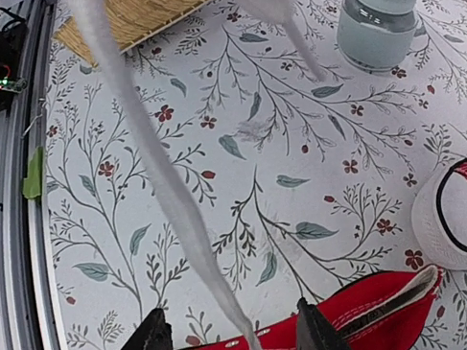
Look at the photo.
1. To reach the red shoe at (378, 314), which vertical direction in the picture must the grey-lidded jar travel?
down
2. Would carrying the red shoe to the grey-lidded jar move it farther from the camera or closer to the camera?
farther
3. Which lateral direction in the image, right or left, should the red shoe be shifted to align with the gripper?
left
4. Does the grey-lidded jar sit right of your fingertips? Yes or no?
yes
